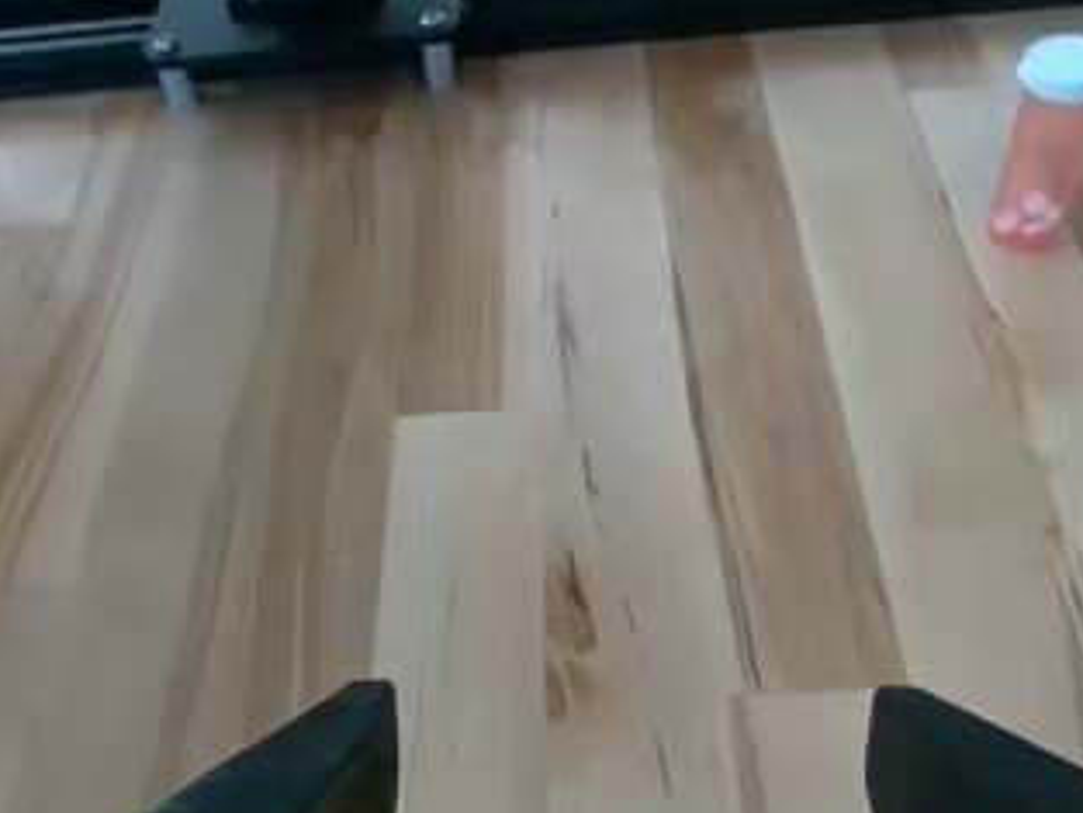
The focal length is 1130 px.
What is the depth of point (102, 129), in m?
0.466
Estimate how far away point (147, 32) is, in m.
0.473
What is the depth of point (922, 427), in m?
0.330
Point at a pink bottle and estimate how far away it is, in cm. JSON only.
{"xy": [1074, 64], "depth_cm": 33.1}
